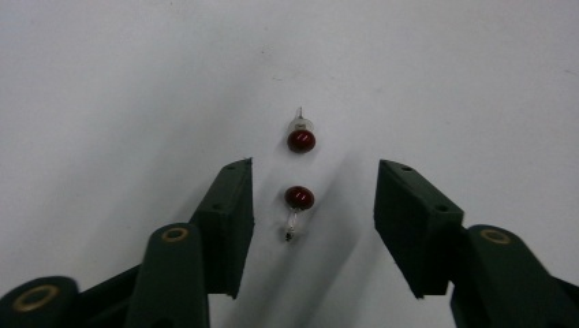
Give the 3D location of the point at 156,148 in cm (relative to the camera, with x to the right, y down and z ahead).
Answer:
(-5.7, -0.7, 12.7)

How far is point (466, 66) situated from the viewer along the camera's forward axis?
14.8cm

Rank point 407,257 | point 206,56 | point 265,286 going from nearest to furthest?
point 407,257, point 265,286, point 206,56

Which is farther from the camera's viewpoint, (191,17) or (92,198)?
(191,17)

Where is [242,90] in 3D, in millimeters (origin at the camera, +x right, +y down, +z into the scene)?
(-22, -34, 136)

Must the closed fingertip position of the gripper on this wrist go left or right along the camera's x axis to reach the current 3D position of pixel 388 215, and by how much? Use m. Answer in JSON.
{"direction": "right", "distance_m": 0.021}

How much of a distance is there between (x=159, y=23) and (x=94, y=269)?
0.11 m

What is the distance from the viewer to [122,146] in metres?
0.13

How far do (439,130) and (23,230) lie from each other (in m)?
0.18

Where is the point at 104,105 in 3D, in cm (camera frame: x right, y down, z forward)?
(-8.2, -2.6, 13.0)

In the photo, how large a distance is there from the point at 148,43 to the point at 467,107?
15.6 cm

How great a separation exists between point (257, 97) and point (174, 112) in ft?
0.12

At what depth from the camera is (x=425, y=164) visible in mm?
135

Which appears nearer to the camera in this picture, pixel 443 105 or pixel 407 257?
pixel 407 257

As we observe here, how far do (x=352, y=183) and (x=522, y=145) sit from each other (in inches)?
3.38

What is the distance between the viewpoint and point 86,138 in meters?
0.13

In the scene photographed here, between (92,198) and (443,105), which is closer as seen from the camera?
(92,198)

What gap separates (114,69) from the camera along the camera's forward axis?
0.13 meters

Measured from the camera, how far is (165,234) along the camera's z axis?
0.212 feet

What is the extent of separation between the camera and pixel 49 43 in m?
0.13

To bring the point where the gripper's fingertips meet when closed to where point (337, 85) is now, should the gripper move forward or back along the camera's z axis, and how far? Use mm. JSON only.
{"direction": "forward", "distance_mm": 27}

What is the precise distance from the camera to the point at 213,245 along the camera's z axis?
6.9 cm

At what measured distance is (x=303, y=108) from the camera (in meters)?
0.14

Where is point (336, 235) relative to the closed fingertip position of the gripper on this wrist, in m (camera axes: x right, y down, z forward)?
(0.010, 0.023, 0.011)

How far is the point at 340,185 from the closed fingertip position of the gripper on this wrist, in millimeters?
21

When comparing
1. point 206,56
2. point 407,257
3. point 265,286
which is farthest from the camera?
point 206,56

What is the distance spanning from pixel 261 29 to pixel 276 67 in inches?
0.86
